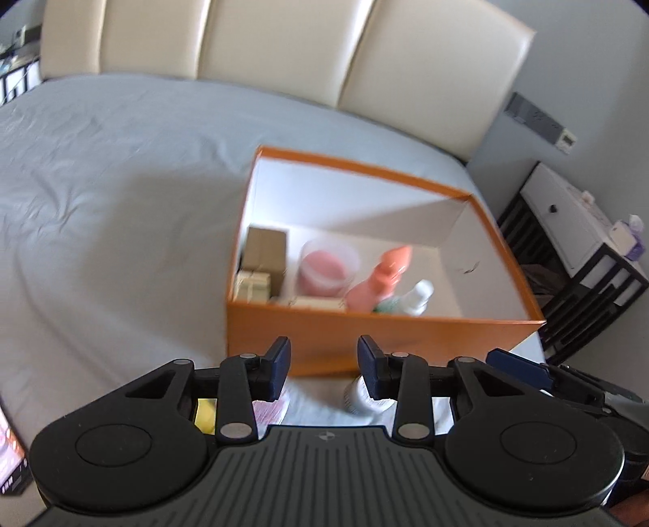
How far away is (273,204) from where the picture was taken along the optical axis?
1.162ft

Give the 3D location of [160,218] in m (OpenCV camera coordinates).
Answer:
(-0.210, -0.066, 0.346)

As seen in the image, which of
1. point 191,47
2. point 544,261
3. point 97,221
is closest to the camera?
point 97,221

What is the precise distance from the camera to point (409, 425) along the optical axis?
61mm

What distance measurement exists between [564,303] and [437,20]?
0.86 metres

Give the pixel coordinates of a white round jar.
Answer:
[361, 399]

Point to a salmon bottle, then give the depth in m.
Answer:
(383, 276), 0.262 m

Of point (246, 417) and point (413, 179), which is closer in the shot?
point (246, 417)

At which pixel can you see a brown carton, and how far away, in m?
[266,251], 0.273 m

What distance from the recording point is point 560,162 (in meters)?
0.81

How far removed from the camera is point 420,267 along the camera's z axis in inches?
15.95

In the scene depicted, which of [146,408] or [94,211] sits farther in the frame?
[94,211]

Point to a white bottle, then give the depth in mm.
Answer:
(418, 298), 228 mm

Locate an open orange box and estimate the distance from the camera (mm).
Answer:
(406,341), 224 mm

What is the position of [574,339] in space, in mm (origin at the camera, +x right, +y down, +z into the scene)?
(880, 247, 769)

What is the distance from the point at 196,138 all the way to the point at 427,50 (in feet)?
2.06

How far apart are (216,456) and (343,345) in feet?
0.57

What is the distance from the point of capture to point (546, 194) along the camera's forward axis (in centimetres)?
77.2

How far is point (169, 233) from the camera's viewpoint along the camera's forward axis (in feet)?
1.10

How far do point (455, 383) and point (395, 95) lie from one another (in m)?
0.84

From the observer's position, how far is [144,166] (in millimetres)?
408

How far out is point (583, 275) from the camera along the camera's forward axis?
1.888 ft
